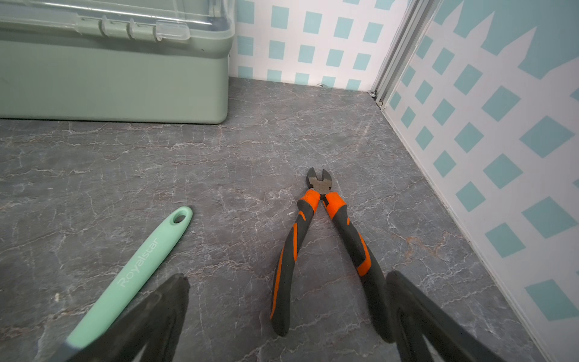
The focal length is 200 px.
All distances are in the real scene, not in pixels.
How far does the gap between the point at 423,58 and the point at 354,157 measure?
24.4 centimetres

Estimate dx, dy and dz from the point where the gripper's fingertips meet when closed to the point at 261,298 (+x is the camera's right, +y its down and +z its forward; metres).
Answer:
(-0.020, 0.041, 0.067)

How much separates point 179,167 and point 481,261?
0.35m

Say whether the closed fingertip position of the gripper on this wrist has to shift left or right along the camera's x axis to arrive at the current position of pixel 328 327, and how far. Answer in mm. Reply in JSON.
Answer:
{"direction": "right", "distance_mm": 33}

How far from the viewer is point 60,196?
0.19 metres

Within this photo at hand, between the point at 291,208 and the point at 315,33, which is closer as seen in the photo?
the point at 291,208

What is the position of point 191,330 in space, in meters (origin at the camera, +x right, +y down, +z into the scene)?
(-0.067, 0.103, 0.144)

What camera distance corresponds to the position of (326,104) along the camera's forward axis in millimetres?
386

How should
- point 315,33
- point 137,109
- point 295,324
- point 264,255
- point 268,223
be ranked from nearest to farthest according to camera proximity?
point 295,324
point 264,255
point 268,223
point 137,109
point 315,33

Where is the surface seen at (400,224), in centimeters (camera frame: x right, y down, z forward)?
(13.3, 5.3, 23.3)

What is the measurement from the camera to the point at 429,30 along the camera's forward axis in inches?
14.15

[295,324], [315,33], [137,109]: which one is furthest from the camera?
[315,33]

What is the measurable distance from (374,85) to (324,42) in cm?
15.8

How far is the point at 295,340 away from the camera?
0.489 feet

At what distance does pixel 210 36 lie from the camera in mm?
193

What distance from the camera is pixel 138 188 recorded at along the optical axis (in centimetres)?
20.9

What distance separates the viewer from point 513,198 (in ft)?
0.78

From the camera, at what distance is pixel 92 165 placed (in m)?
0.22

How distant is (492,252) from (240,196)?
318 millimetres

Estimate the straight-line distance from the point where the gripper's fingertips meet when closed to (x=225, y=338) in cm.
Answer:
8.6

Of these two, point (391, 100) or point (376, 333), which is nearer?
point (376, 333)

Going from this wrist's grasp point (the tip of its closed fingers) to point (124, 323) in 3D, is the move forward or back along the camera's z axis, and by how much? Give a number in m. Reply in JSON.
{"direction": "back", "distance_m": 0.029}

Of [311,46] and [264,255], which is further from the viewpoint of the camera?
[311,46]

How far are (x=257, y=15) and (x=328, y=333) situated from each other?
442 millimetres

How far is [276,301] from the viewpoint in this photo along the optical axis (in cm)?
14.6

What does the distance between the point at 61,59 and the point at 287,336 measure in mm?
309

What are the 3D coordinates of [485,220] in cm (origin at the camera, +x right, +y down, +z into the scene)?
(26.2, 5.5, 26.5)
